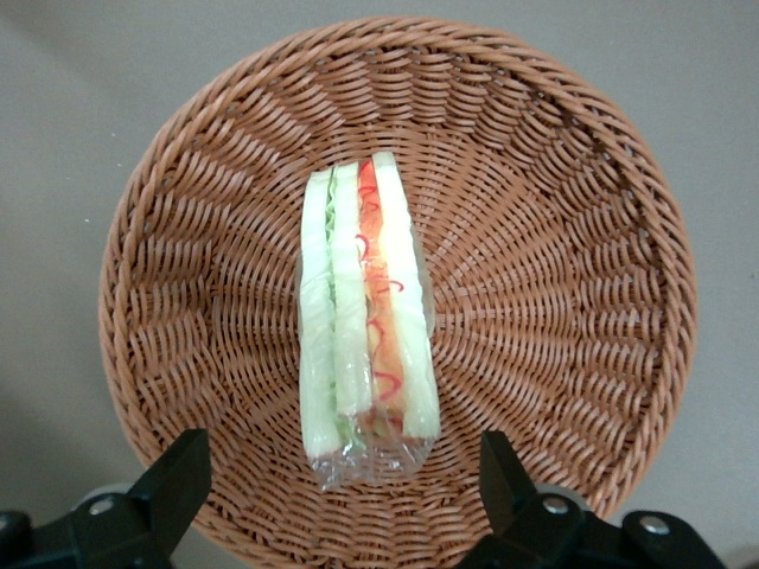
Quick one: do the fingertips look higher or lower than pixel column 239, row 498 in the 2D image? Higher.
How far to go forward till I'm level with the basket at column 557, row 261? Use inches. 4 inches.
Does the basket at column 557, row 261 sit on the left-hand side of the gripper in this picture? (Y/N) N.
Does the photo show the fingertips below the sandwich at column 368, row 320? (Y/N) Y.
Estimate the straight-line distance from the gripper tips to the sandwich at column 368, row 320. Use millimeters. 43 millimeters.
